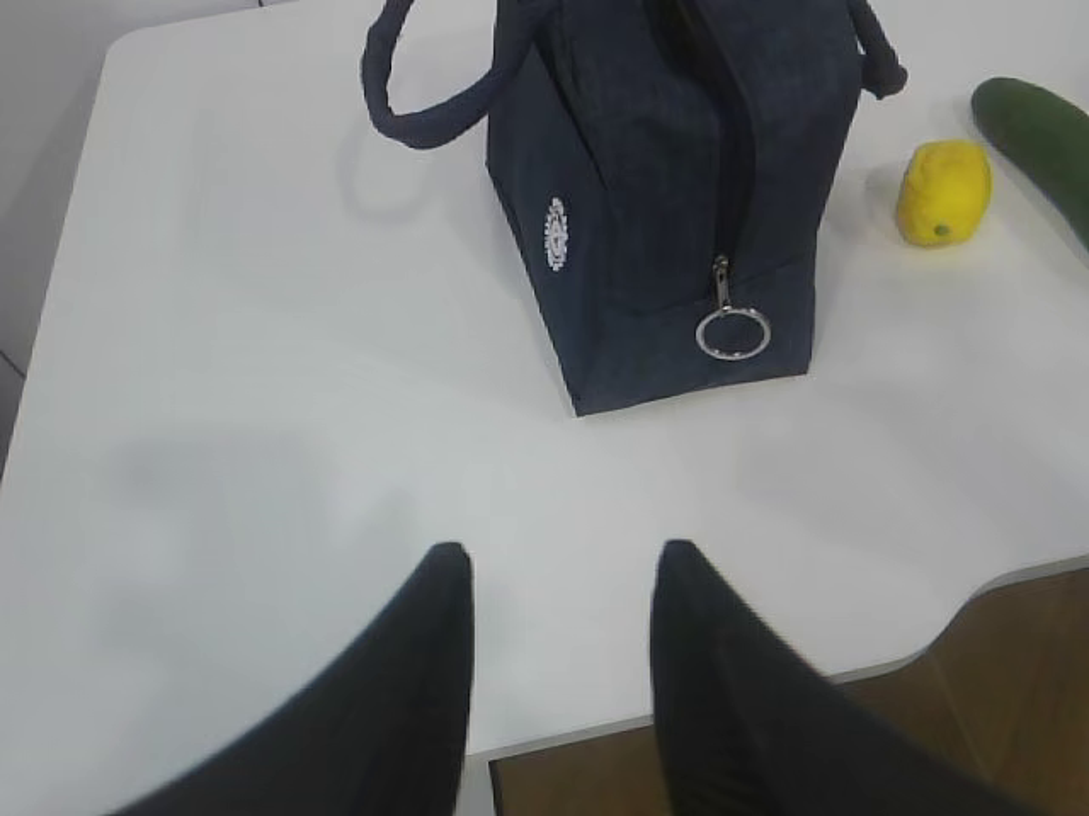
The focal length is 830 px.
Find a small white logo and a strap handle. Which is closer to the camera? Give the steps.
Small white logo: at (557, 216), depth ≈ 41.1 cm
Strap handle: at (436, 126), depth ≈ 36.7 cm
Compare the depths: 36.7 < 41.1
Answer: strap handle
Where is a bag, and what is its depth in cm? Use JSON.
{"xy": [667, 135], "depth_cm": 30.7}
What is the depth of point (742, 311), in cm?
36.5
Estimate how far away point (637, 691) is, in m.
0.35
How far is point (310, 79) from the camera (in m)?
0.65
